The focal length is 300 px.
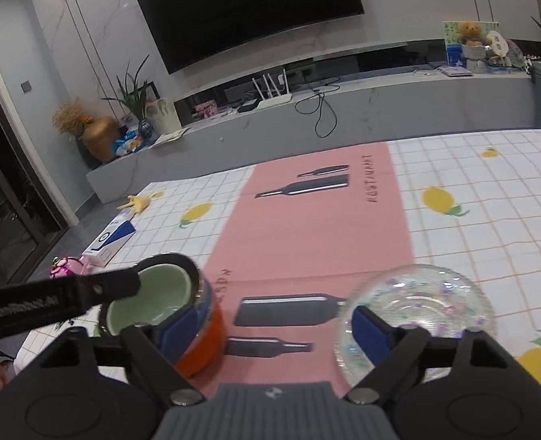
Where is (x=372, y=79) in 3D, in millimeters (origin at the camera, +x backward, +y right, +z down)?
(-1492, 563, -791)

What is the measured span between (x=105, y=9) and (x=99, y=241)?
1969mm

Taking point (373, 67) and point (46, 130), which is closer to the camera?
point (373, 67)

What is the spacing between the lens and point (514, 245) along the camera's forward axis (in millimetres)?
279

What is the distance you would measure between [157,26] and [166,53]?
7.76 inches

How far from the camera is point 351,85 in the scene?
148.8cm

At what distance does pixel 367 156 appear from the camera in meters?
0.562

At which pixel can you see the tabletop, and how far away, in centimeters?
(502, 192), 35.4 centimeters

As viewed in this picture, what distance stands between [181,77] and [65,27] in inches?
47.60

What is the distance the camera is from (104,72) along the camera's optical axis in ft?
5.968

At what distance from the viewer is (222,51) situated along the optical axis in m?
1.557

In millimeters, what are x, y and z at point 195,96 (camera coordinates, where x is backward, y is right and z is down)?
(-1884, -508, -841)

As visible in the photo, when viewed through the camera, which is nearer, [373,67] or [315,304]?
[315,304]

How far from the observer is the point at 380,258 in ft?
1.138

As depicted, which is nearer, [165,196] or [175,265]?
[175,265]

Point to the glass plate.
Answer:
[416, 308]

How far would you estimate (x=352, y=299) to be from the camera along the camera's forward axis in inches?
11.35

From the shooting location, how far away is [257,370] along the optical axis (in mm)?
280

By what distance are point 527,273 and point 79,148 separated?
2675mm
